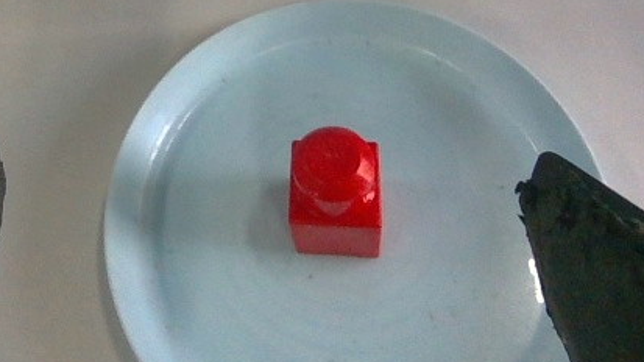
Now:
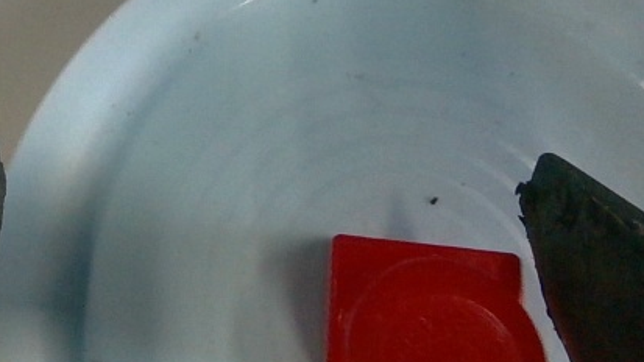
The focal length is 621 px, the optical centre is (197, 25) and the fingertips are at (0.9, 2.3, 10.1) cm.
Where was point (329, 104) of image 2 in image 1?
[299, 111]
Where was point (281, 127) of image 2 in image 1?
[272, 124]
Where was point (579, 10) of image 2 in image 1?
[436, 57]
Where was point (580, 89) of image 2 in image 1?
[436, 99]
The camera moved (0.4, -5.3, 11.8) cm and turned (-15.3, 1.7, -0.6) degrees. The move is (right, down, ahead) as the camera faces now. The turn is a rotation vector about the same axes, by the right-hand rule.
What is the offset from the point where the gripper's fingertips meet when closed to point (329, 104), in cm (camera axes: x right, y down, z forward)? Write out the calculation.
Match in image 1: (299, 111)
Lens distortion: small
Corrected for the turn = (299, 111) rotated by (15.3, -1.7, 0.6) degrees = (280, -55)
Disparity in y = -55 − 104 = -159 px
Pixels from centre = -55 − 25 = -80 px
Depth = (focal length × move down − pixels from centre × move ahead) / disparity = (621 × (-5.3) − (-80) × 11.8) / (-159) = (-3291.3 − (-944)) / (-159) = -2347.3 / (-159) = 14.8 cm
Right of the camera = (x − centre x) × depth / focal length = (329 − 197) × 14.8 / 621 = 3.1 cm
Down from the camera = (y − centre y) × depth / focal length = (104 − 25) × 14.8 / 621 = 1.9 cm
Offset = (right, down, depth) − fingertips = (3.1, 1.9, 14.8) − (0.9, 2.3, 10.1) = (2.2, -0.4, 4.7) cm
Between the fingers? no
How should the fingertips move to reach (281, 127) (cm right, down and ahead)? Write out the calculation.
Match in image 1: (272, 124)
Lens distortion: small
Corrected for the turn = (272, 124) rotated by (15.3, -1.7, 0.6) degrees = (253, -42)
Disparity in y = -42 − 127 = -169 px
Pixels from centre = -42 − 25 = -67 px
Depth = (focal length × move down − pixels from centre × move ahead) / disparity = (621 × (-5.3) − (-67) × 11.8) / (-169) = (-3291.3 − (-790.6)) / (-169) = -2500.7 / (-169) = 14.8 cm
Right of the camera = (x − centre x) × depth / focal length = (281 − 197) × 14.8 / 621 = 2.0 cm
Down from the camera = (y − centre y) × depth / focal length = (127 − 25) × 14.8 / 621 = 2.4 cm
Offset = (right, down, depth) − fingertips = (2.0, 2.4, 14.8) − (0.9, 2.3, 10.1) = (1.1, 0.1, 4.7) cm
Between the fingers? no
